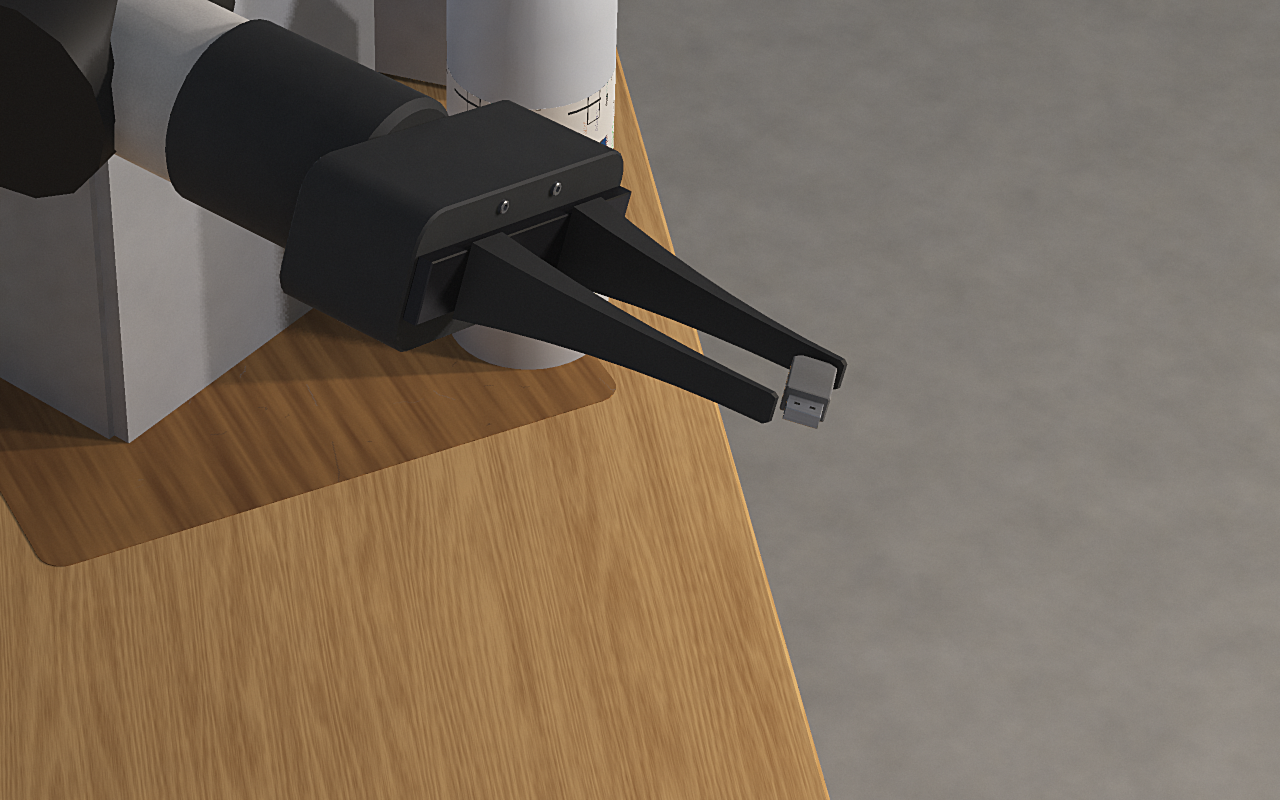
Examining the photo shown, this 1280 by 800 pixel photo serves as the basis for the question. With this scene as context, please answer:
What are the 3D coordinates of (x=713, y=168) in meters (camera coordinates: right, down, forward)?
(0.065, -0.203, 3.413)

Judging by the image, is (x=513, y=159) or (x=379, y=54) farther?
(x=379, y=54)

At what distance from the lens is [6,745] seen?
161.9 centimetres

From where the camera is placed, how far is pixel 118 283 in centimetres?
170.6

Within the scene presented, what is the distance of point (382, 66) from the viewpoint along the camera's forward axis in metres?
1.984

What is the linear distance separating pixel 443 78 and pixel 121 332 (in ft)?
1.032

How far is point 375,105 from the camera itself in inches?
52.61

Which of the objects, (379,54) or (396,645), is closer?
(396,645)

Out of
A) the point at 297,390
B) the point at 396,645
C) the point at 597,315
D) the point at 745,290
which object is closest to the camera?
the point at 597,315

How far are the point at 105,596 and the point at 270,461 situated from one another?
0.366 feet

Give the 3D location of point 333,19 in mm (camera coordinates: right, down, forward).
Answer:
(-139, -172, 1756)

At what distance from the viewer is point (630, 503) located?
174.5 centimetres

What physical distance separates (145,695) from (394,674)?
0.106m

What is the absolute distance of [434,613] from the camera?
1.687 m

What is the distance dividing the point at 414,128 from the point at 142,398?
453mm

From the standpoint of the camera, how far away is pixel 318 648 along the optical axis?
166.8 centimetres

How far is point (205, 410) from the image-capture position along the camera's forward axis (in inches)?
70.27

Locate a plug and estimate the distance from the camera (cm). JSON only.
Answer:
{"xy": [807, 391], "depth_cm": 128.0}
